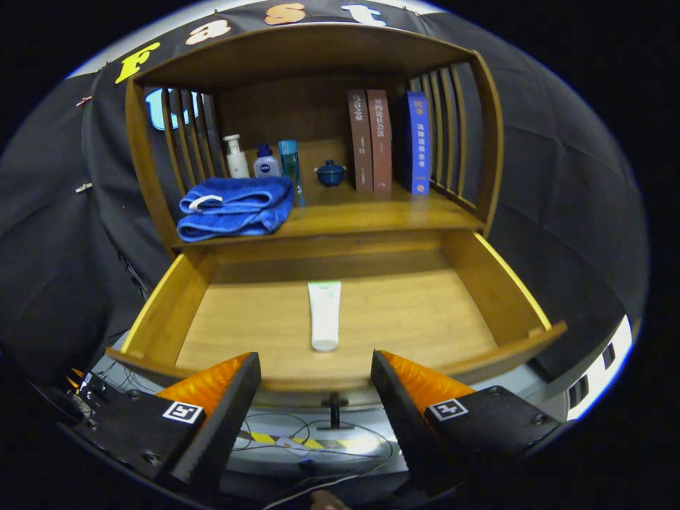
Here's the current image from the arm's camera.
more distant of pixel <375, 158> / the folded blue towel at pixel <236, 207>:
pixel <375, 158>
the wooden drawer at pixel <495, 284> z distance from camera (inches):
11
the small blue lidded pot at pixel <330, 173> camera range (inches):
19
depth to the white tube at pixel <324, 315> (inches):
13
